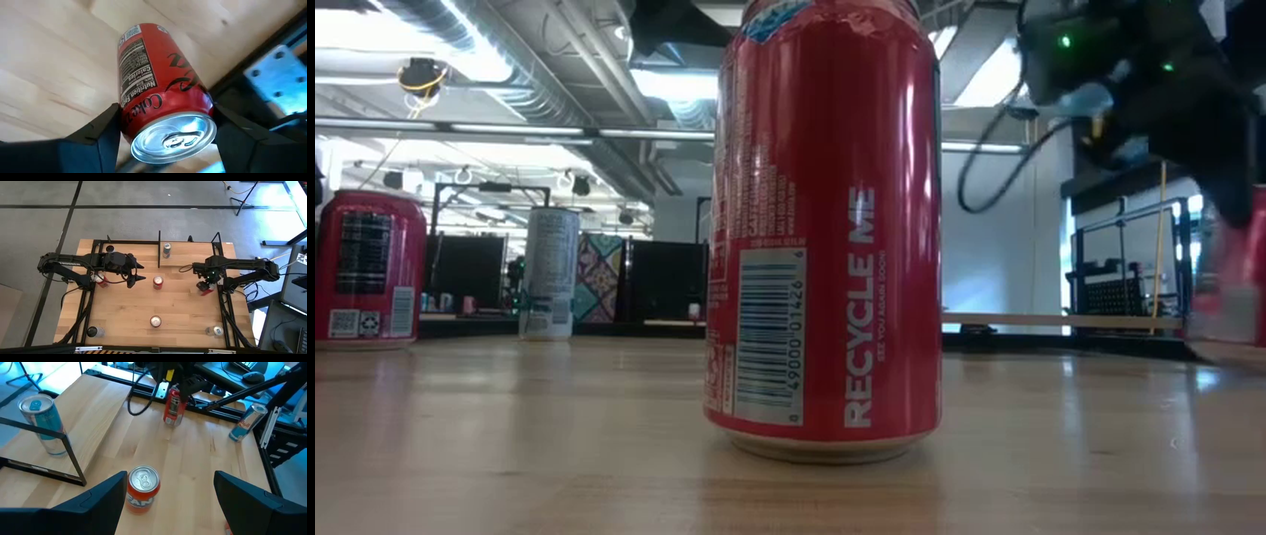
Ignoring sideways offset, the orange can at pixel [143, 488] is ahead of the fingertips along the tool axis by five inches.
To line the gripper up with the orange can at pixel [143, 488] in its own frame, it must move four inches down.
